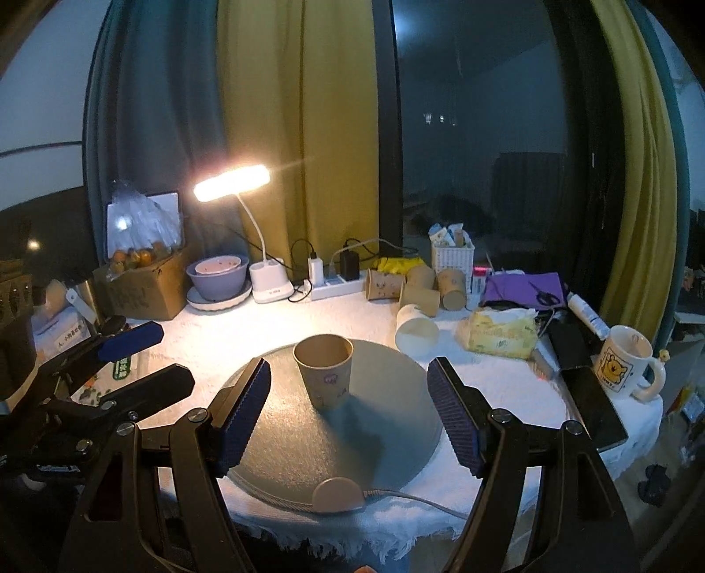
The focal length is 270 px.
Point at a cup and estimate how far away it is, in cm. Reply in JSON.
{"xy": [325, 375], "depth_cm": 29.5}
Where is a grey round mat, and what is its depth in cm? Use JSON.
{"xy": [388, 423], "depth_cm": 29.9}
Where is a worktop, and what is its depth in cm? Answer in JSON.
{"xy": [229, 325], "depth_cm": 52.9}
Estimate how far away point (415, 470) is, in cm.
23.4
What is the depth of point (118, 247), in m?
0.477
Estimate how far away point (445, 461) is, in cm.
24.1
